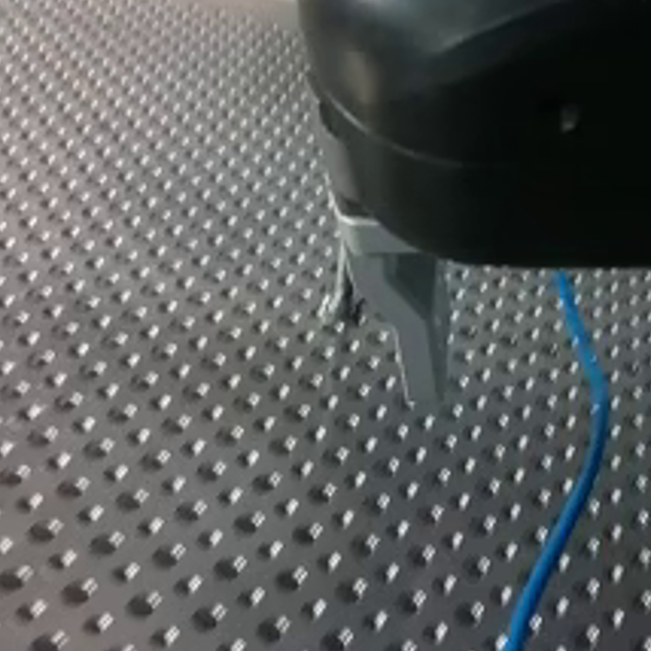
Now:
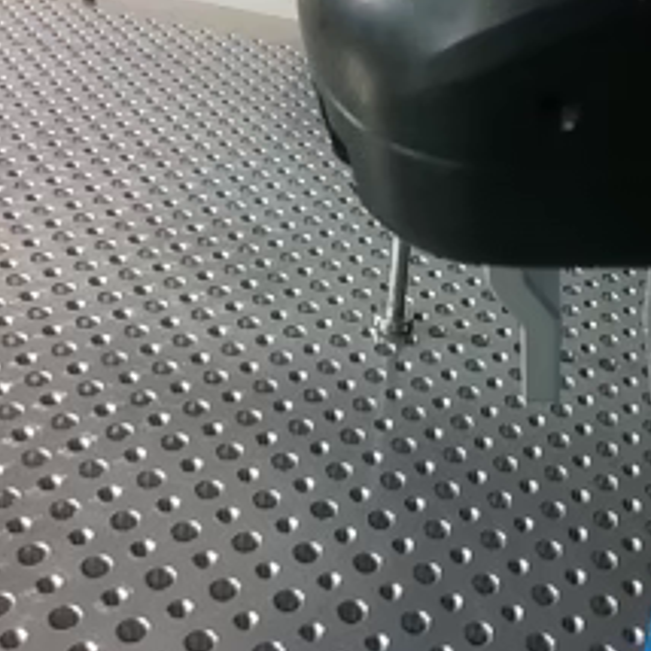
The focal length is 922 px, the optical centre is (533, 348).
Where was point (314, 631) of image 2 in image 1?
[252, 599]
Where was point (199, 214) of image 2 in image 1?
[152, 189]
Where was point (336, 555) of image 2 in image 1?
[277, 525]
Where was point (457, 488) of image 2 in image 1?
[398, 465]
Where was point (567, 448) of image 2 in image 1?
[506, 430]
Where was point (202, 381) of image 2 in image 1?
[149, 357]
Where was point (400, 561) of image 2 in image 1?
[338, 534]
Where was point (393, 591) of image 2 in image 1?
[330, 563]
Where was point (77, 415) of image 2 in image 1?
[24, 386]
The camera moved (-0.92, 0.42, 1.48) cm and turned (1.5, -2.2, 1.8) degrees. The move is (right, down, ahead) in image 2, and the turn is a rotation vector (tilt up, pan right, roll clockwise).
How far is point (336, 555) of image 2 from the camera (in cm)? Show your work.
Match in image 1: (277, 525)
Lens distortion: small
Without the rotation = (277, 525) rotated by (-1.5, 2.2, -1.8) degrees = (319, 556)
Disparity in x = 319 - 336 = -17 px
Pixels from centre = 319 - 533 = -214 px
Depth = (focal length * move right - pixels from centre * move ahead) / disparity = (922 * (-0.92) - (-214) * 1.48) / (-17) = (-848.24 - (-316.72)) / (-17) = -531.52 / (-17) = 31.3 cm
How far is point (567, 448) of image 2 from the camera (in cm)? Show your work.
Match in image 1: (506, 430)
Lens distortion: small
Without the rotation = (506, 430) rotated by (-1.5, 2.2, -1.8) degrees = (544, 455)
Disparity in x = 544 - 567 = -23 px
Pixels from centre = 544 - 533 = 11 px
Depth = (focal length * move right - pixels from centre * move ahead) / disparity = (922 * (-0.92) - 11 * 1.48) / (-23) = (-848.24 - 16.28) / (-23) = -864.52 / (-23) = 37.6 cm
